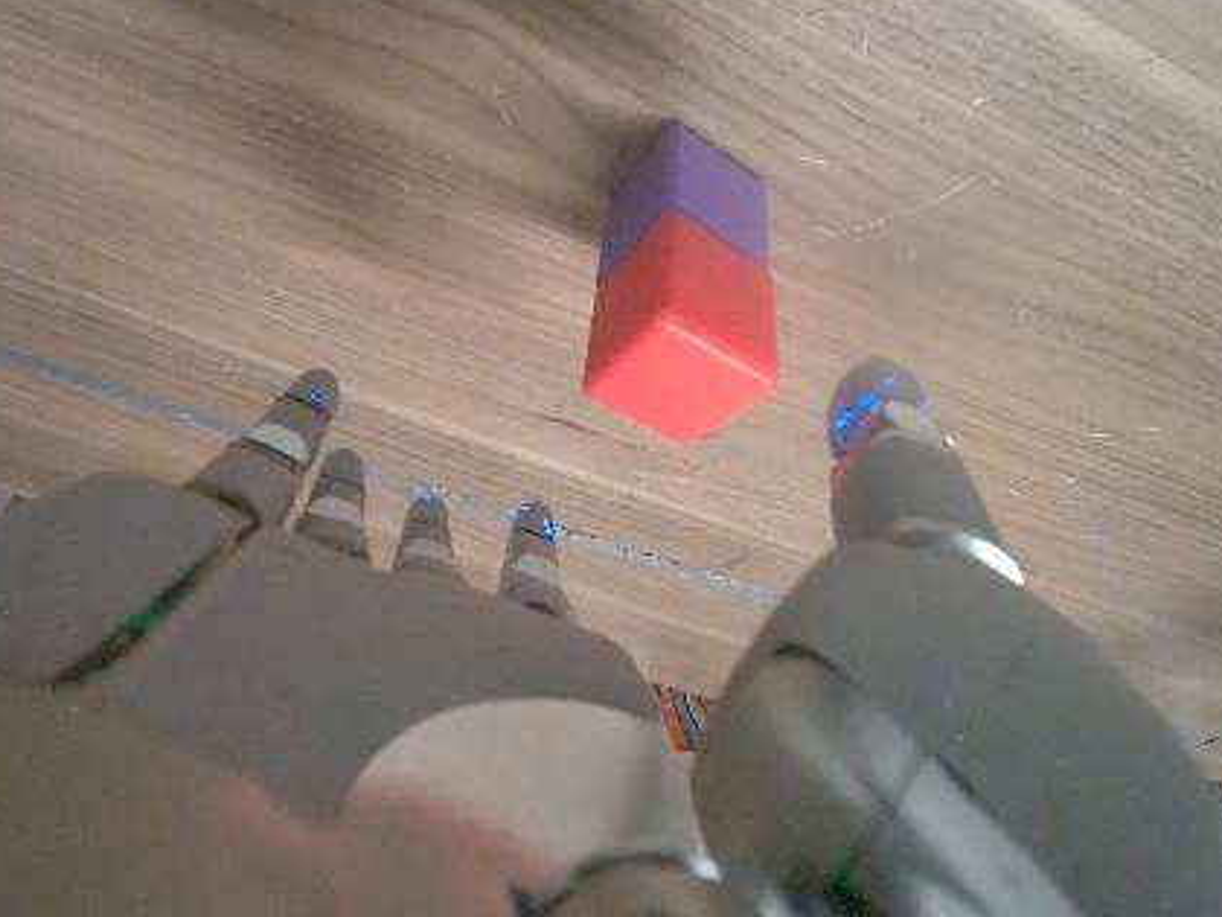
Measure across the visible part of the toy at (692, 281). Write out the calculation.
True size ≈ 8.9 cm
Opposite edges: (673, 440), (710, 142)
Size in the image = √((710 - 673)² + (440 - 142)²) = 300 px
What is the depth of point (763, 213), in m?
0.208
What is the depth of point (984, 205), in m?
0.216
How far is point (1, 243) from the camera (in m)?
0.316
